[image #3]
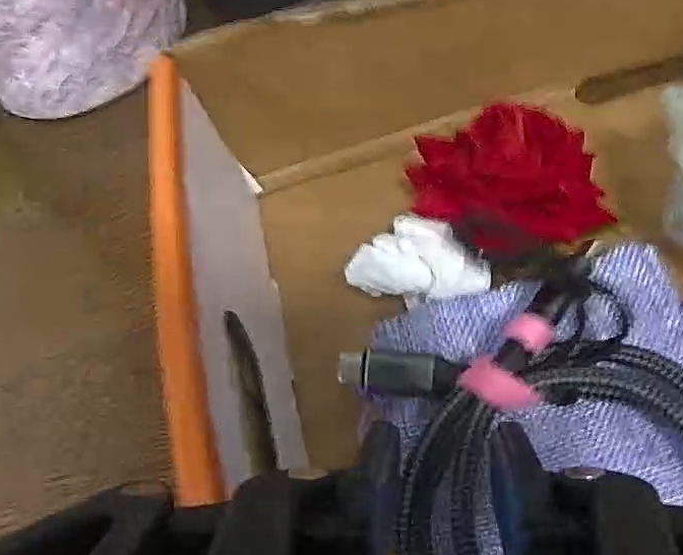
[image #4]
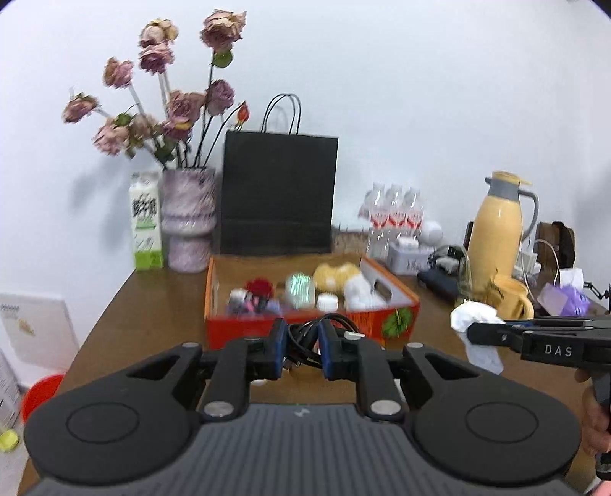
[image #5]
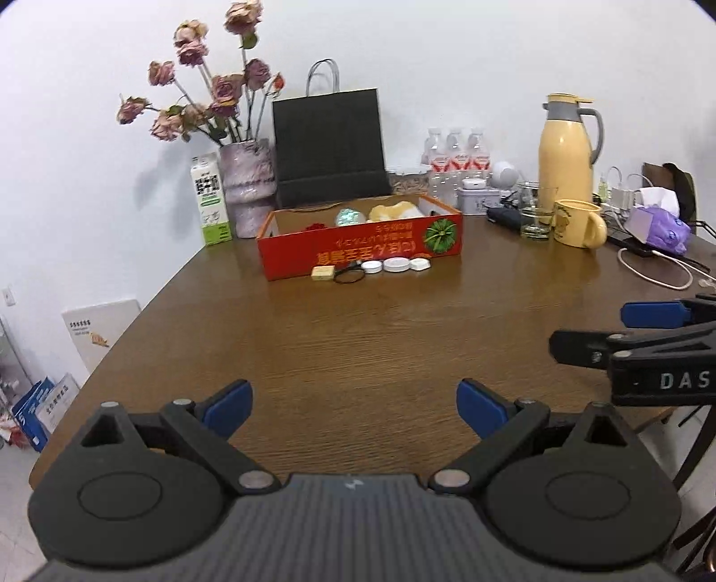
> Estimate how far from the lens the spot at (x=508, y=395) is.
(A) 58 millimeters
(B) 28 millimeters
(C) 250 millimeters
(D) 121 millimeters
C
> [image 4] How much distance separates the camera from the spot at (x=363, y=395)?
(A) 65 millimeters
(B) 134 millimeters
A
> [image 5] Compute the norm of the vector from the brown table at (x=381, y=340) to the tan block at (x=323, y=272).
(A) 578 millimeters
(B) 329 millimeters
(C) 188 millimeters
C
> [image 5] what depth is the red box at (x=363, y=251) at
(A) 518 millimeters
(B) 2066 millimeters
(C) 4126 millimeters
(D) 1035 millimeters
A
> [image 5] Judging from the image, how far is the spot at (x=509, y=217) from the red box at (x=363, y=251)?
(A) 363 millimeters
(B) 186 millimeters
A
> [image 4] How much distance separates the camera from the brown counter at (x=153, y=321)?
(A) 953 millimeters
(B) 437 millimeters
B
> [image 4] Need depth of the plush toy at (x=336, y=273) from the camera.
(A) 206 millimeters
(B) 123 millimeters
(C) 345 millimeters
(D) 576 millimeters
D
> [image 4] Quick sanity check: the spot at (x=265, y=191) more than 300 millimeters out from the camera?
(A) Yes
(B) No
A
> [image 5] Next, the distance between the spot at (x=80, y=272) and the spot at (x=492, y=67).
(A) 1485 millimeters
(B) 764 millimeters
A
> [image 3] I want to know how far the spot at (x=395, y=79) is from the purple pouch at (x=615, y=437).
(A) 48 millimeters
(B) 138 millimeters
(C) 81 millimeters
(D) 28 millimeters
B
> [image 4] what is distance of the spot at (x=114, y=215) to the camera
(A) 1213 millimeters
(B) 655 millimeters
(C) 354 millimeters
B
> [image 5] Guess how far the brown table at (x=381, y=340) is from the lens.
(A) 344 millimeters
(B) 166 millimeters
A
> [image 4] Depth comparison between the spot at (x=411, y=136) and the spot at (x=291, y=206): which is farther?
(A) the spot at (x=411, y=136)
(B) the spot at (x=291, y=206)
A
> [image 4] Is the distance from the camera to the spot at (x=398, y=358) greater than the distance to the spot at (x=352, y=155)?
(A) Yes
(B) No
B
